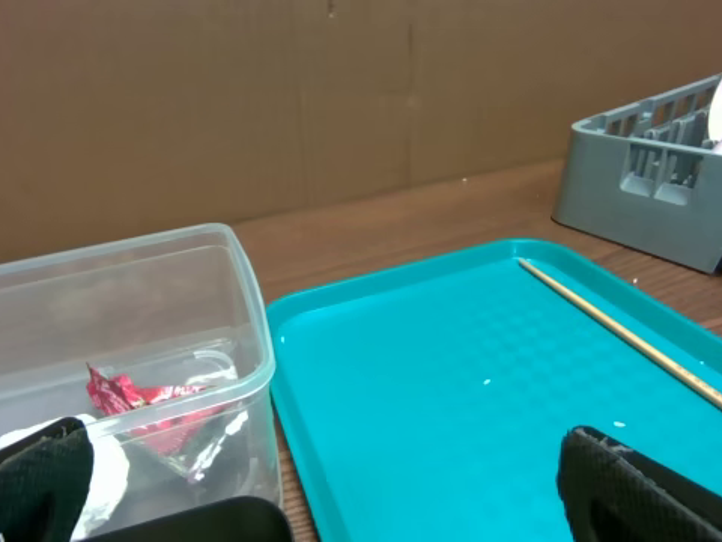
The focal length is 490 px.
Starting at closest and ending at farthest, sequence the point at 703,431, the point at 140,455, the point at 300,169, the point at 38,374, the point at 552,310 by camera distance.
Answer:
the point at 140,455
the point at 703,431
the point at 38,374
the point at 552,310
the point at 300,169

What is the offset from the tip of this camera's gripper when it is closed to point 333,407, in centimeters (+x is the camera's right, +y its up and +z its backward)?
(-1.2, -5.9, -23.8)

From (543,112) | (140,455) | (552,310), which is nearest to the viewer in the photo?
(140,455)

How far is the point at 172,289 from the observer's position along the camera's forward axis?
13.95 inches

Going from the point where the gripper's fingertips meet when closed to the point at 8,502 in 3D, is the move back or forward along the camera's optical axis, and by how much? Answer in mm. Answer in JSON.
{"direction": "back", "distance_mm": 27}

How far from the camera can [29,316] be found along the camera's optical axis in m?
0.33

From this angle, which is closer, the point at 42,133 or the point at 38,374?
the point at 38,374

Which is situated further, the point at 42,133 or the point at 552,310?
the point at 42,133

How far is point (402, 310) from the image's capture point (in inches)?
16.67

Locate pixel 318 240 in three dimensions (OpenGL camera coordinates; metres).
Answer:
(-0.050, 0.035, -0.557)

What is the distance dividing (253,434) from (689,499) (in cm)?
19.2

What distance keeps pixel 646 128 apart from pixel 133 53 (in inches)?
23.19

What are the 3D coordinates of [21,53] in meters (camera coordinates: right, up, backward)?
(-0.327, 0.210, -0.446)

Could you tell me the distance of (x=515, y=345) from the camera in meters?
0.38

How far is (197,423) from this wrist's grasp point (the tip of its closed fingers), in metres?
0.17

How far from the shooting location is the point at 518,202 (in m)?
0.61

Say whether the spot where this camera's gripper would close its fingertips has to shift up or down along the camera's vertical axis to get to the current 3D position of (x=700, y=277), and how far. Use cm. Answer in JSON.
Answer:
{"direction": "up", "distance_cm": 2.8}

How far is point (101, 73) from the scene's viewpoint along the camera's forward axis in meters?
0.48

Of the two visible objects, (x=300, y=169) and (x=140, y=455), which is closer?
(x=140, y=455)

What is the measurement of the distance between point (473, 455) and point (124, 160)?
463 millimetres

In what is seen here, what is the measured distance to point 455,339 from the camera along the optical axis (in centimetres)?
38.9

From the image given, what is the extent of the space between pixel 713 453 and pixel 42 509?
1.107 ft

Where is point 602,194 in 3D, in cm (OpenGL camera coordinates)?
(24.6, 7.8, -51.6)

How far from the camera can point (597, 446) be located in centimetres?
8.7

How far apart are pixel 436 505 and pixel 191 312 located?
221 millimetres

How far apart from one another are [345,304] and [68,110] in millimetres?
351

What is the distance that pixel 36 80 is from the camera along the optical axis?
460 mm
